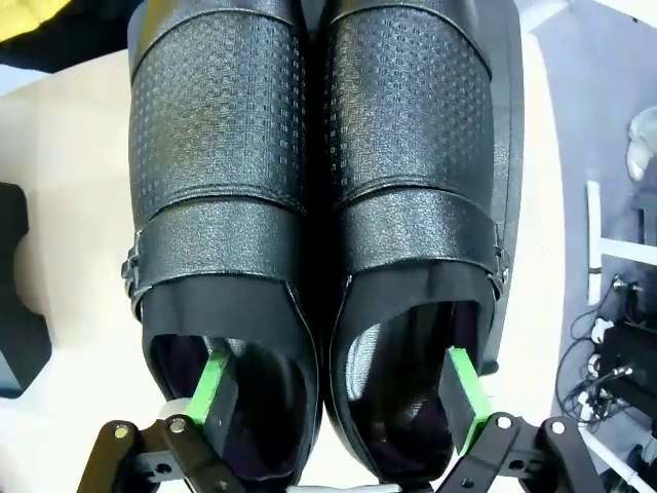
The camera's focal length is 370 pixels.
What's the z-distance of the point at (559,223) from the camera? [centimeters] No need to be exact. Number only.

31

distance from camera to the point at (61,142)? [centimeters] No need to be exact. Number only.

26

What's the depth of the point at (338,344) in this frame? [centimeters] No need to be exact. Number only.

11

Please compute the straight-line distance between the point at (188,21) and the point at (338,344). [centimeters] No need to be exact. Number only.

12

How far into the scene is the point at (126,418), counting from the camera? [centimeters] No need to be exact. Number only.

29

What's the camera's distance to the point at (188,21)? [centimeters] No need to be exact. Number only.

11

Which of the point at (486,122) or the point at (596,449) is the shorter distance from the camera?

point at (486,122)

